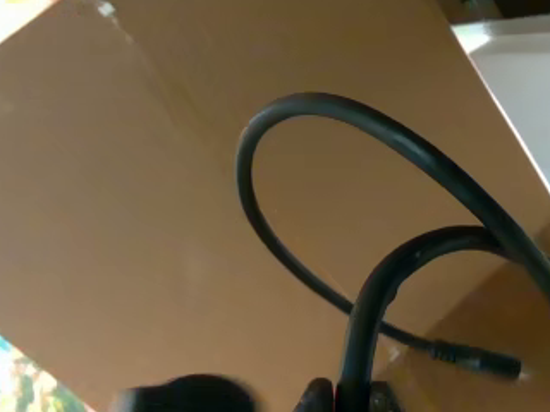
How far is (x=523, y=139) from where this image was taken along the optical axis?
3.094 ft

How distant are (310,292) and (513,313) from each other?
0.34 metres

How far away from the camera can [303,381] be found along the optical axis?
0.97 meters

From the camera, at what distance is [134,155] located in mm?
827

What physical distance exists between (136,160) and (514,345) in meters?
0.64

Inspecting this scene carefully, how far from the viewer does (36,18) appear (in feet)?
2.51

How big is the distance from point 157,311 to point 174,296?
3.5 centimetres

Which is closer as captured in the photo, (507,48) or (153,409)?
(153,409)

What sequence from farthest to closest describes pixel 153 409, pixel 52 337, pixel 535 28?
pixel 52 337, pixel 535 28, pixel 153 409

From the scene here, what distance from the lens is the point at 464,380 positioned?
846 mm

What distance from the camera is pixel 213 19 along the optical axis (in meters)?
0.81

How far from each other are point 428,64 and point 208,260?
0.47 meters

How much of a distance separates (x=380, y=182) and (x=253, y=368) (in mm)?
374

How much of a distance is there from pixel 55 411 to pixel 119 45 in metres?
2.09

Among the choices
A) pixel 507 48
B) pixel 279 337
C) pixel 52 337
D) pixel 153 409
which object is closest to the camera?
pixel 153 409

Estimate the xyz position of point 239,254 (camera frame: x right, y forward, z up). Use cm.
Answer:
(-5.1, 89.1, -7.7)

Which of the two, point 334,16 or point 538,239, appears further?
point 538,239

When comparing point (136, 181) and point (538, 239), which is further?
point (538, 239)

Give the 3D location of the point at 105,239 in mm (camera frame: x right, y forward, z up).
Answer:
(-238, 844, -49)

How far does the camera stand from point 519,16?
84.7cm

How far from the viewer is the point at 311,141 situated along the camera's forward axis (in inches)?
34.41

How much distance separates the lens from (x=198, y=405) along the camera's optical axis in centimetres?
28.0

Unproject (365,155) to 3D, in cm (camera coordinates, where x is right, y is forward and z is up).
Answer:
(14.8, 89.7, 8.2)
